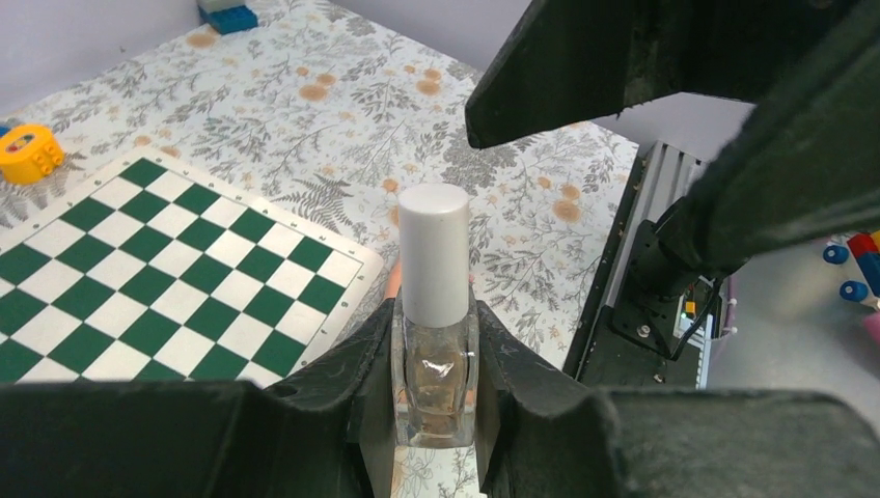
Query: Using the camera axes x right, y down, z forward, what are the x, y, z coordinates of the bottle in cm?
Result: -0.2, 1.7, 10.4
